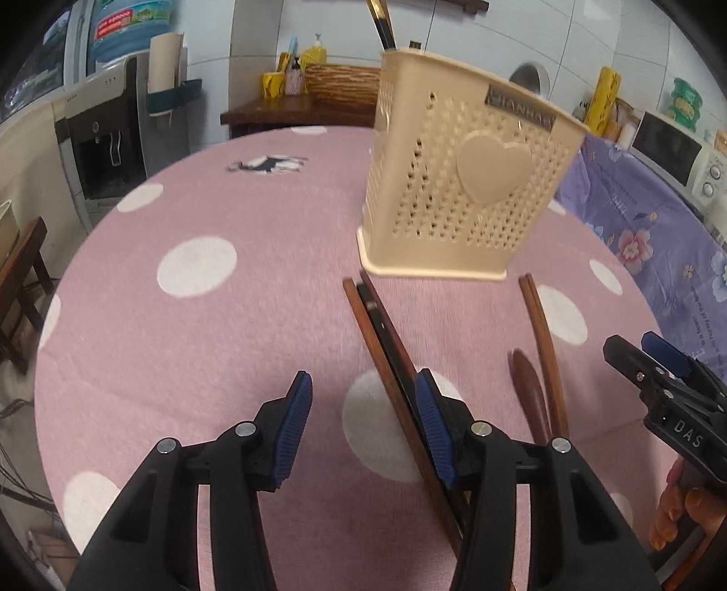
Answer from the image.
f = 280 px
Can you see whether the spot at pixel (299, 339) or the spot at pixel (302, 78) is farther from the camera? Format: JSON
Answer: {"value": "spot at pixel (302, 78)"}
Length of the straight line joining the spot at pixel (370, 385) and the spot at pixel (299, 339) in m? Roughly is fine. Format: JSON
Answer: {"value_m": 0.05}
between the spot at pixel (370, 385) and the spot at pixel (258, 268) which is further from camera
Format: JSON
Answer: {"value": "spot at pixel (258, 268)"}
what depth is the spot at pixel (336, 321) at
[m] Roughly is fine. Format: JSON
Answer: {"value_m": 0.17}
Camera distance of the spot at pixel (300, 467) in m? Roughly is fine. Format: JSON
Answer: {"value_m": 0.11}
